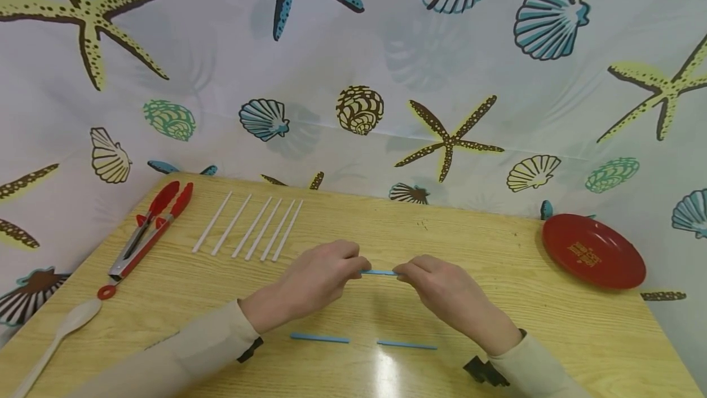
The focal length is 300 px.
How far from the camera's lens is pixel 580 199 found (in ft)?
2.022

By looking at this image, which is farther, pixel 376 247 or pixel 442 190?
pixel 442 190

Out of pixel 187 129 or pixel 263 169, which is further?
pixel 263 169

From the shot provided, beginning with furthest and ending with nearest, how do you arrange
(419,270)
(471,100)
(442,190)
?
(442,190)
(471,100)
(419,270)

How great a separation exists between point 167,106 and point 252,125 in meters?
0.146

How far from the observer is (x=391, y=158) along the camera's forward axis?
593 mm

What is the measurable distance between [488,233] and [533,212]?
132mm

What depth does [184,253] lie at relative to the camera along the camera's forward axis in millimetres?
547

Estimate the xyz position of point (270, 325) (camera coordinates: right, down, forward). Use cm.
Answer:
(-8.8, 15.0, 32.9)

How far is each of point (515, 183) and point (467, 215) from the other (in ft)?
0.408

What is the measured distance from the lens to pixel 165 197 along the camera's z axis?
0.612 meters

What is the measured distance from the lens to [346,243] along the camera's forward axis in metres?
0.396

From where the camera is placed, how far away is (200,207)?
63.4 cm

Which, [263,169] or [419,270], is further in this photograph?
[263,169]

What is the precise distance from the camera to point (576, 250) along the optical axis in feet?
2.000

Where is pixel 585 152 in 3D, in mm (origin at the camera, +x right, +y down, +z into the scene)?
(430, -96, 527)

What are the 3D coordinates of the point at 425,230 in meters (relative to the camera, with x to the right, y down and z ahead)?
(0.151, 0.073, 0.619)

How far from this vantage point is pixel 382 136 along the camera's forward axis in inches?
21.85

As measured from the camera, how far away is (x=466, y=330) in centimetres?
34.5

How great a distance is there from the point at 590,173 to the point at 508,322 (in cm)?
41.6

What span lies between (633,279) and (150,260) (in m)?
0.908

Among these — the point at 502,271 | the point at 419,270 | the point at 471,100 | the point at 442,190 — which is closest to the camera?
the point at 419,270

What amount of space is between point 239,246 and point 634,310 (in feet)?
2.420
